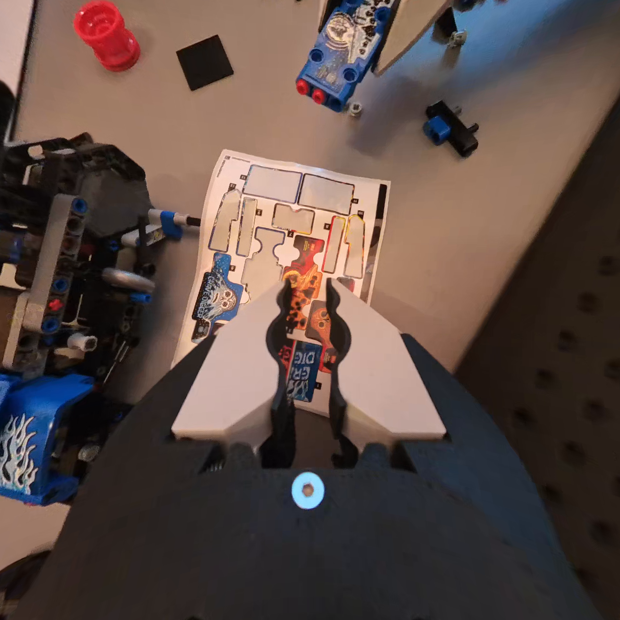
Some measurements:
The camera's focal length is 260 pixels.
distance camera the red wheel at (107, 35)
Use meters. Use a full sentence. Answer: In this image, the depth of the red wheel at (107, 35) is roughly 0.166 meters.
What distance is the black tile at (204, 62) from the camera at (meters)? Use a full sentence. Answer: Measured from the camera, the black tile at (204, 62) is 0.180 meters away.
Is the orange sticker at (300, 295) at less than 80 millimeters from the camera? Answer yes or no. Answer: No.
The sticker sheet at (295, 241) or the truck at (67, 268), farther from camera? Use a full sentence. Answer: Of the pair the sticker sheet at (295, 241) and the truck at (67, 268), the one farther out is the sticker sheet.
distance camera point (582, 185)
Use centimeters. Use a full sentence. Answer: Looking through the camera, point (582, 185) is about 14.1 centimeters away.
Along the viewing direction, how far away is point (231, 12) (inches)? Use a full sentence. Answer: Point (231, 12) sits 7.4 inches from the camera.
